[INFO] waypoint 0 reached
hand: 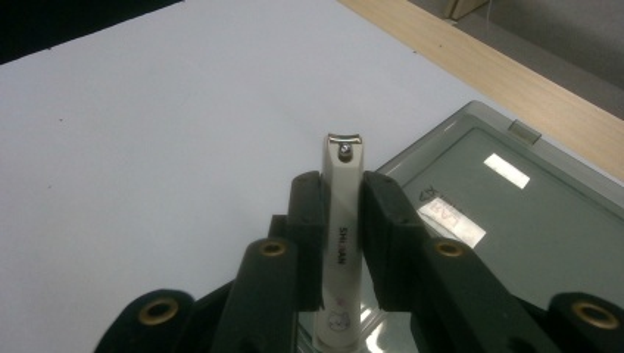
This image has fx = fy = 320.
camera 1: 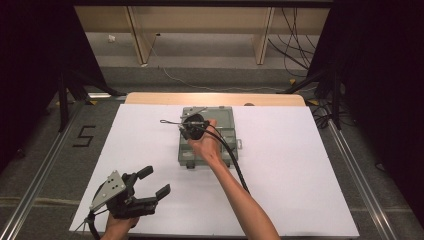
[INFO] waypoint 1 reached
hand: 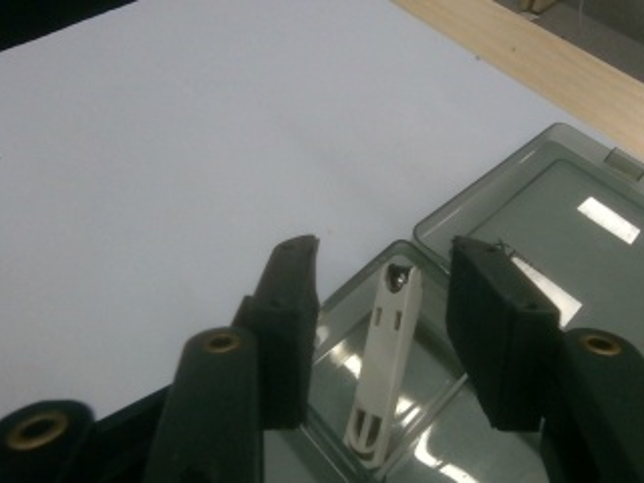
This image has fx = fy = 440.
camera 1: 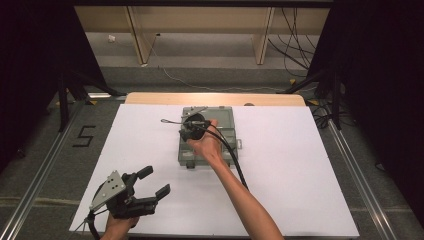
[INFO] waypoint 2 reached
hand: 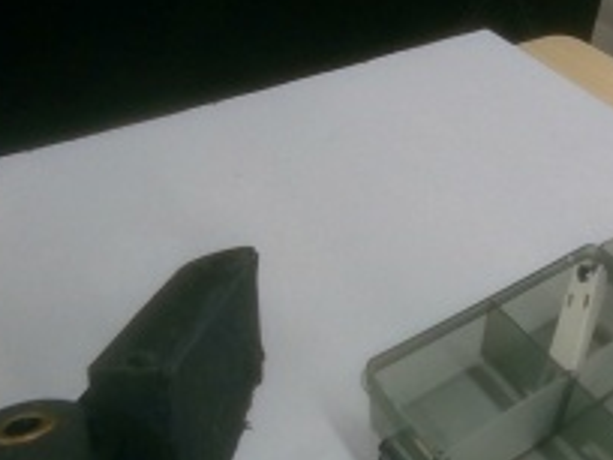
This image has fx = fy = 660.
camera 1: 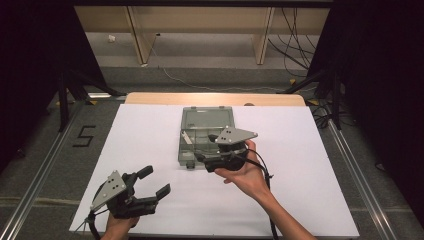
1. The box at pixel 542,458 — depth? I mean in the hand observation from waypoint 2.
around 0.254m
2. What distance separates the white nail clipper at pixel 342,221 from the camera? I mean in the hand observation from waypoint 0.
around 0.089m
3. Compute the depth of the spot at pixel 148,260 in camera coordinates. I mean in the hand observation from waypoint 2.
around 0.364m
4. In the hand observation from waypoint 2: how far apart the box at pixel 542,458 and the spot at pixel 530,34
around 1.060m
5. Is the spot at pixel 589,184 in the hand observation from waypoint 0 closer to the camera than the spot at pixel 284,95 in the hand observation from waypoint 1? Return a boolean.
true
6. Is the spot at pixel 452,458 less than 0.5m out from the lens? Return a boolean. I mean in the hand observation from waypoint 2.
true
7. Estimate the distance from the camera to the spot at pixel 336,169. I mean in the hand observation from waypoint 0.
around 0.084m
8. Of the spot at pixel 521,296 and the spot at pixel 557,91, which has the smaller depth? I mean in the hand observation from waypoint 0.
the spot at pixel 521,296
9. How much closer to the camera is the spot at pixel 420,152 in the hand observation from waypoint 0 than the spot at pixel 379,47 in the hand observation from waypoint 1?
0.073m
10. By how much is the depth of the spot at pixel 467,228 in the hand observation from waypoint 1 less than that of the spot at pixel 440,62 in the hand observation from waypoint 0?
0.108m
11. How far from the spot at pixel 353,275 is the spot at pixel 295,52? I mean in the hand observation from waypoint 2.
around 0.618m
